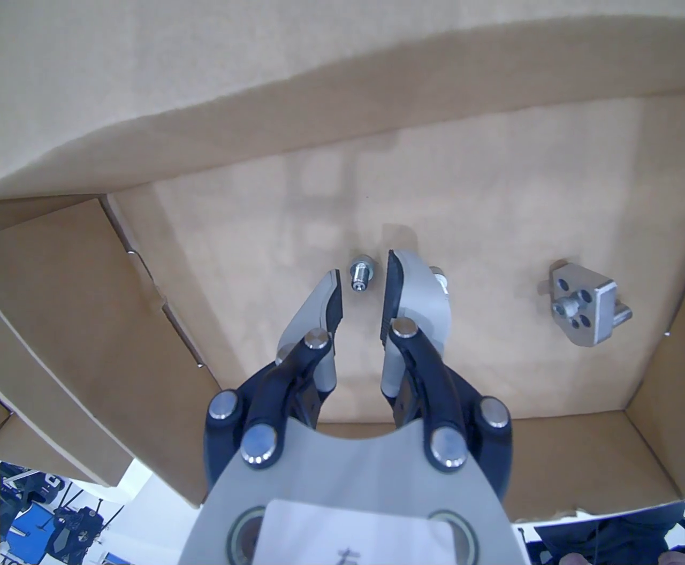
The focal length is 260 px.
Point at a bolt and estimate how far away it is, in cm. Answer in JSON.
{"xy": [362, 265], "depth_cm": 12.9}
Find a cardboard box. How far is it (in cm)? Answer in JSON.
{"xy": [531, 144], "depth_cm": 10.4}
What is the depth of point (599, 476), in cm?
14.2
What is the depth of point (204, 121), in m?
0.061
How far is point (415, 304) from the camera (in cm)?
9.7
